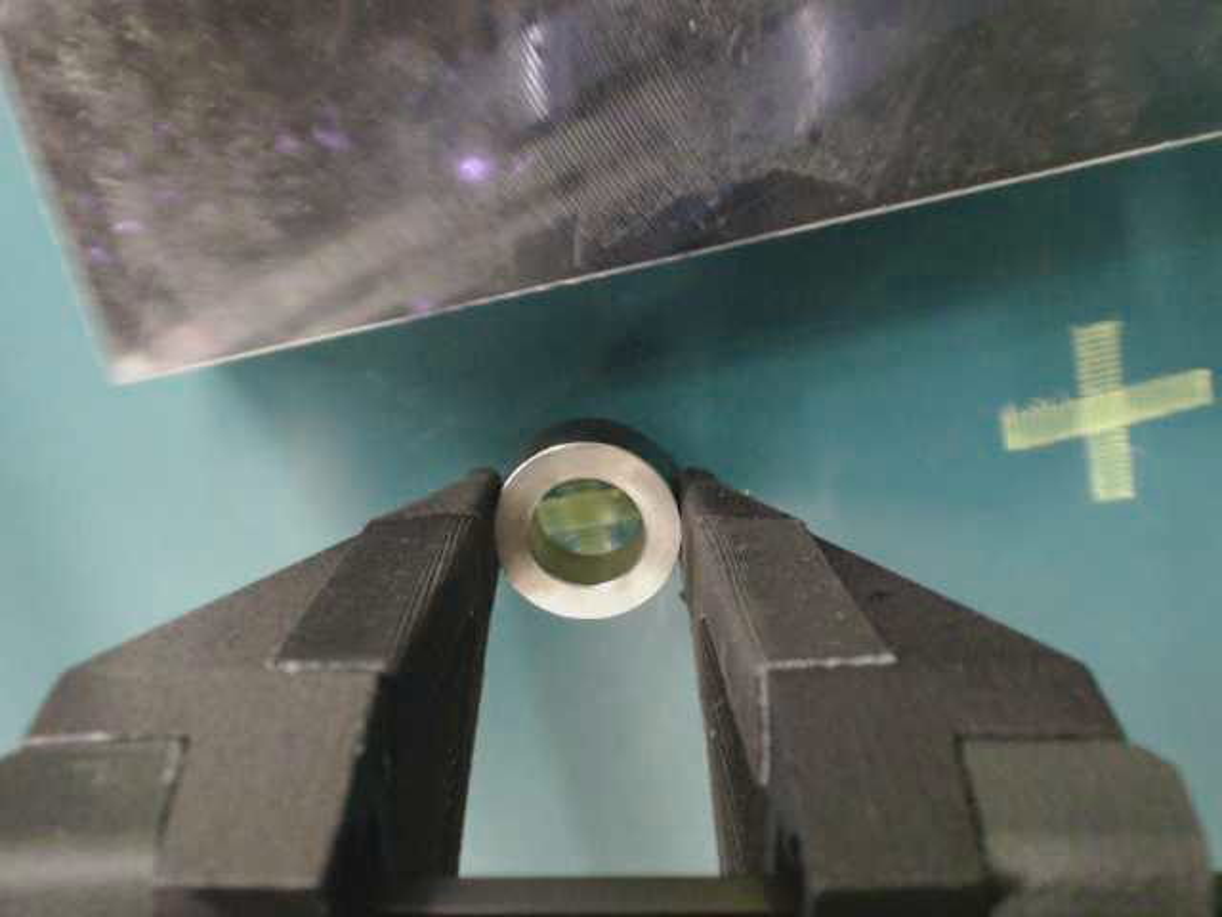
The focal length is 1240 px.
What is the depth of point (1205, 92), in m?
0.128
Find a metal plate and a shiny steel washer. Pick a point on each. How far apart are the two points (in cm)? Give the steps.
Metal plate: at (281, 172), depth ≈ 13.5 cm
Shiny steel washer: at (579, 459), depth ≈ 15.4 cm
Gap across the image ≈ 4.4 cm
Depth gap = 15.4 − 13.5 = 1.9 cm
Total distance = √(gap across the image² + depth gap²) = √(4.4² + 1.9²) = 4.8 cm
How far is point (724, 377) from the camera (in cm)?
16.5
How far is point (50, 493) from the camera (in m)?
0.176
